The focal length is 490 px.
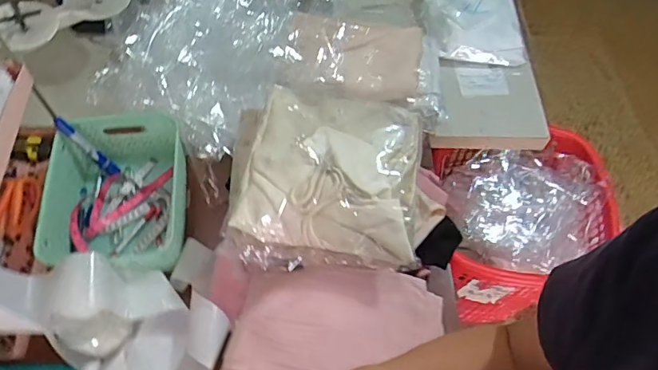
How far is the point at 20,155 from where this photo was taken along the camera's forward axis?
863mm

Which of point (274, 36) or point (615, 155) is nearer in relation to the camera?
point (274, 36)

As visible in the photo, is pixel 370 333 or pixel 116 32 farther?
pixel 116 32

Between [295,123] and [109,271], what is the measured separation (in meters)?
0.33

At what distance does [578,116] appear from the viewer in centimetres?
201.3

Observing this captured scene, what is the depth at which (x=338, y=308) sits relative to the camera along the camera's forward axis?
0.68m

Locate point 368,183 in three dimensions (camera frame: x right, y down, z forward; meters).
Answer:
(0.052, -0.003, 0.641)

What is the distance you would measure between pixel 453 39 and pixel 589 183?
49.5 cm

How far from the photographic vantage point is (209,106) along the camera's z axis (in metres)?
0.83

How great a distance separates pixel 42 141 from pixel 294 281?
527mm

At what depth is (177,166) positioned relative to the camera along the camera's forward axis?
803 mm

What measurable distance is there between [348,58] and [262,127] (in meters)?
0.30

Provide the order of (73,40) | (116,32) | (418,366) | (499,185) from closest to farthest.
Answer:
(418,366) < (116,32) < (73,40) < (499,185)

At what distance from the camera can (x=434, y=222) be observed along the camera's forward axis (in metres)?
0.71

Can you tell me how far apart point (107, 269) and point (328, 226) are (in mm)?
314

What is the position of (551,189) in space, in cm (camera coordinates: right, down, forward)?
(54.4, 1.1, 120.2)

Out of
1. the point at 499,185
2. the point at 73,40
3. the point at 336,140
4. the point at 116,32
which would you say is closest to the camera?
the point at 336,140

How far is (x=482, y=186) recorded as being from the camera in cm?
122.2

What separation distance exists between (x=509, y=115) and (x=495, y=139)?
2.24 inches

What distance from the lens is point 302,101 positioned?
71.6 cm

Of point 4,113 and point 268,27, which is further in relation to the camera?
point 268,27

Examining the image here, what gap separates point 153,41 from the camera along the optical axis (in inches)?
35.74

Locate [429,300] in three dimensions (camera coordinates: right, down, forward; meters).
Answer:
(0.140, 0.161, 0.687)
